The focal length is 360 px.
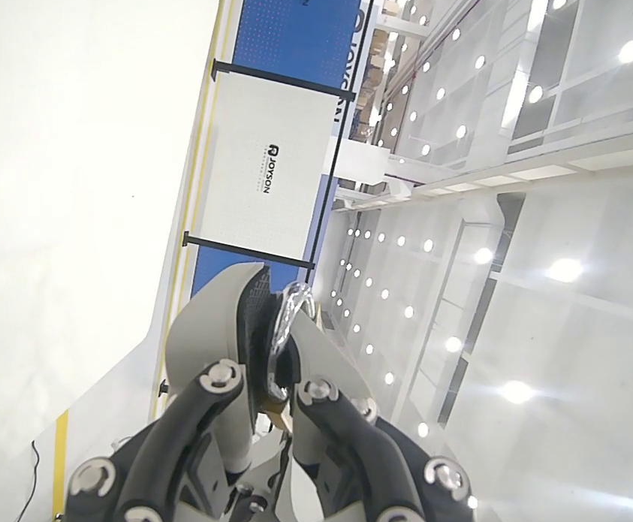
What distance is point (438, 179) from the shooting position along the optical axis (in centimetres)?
981.4

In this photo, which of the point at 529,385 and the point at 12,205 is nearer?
the point at 12,205

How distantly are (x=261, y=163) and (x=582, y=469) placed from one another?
673.2cm

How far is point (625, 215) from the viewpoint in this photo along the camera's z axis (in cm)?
599.1

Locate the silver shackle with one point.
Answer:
(292, 306)

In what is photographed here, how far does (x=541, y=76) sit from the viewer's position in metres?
7.188

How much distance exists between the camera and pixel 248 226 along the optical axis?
10.328 ft

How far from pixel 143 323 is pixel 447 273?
9.236 m

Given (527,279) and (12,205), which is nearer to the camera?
(12,205)

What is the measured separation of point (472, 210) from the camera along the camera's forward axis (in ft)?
29.370

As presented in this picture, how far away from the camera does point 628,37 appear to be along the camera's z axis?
5334 mm

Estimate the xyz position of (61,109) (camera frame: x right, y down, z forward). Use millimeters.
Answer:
(-193, -117, 260)

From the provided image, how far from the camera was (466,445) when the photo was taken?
7349 millimetres

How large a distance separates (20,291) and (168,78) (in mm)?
323

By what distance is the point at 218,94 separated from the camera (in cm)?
300.7

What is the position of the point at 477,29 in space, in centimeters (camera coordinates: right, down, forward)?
(378.4, -545.5, 920.4)

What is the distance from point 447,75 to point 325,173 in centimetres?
866.7

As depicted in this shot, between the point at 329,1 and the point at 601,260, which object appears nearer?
the point at 329,1
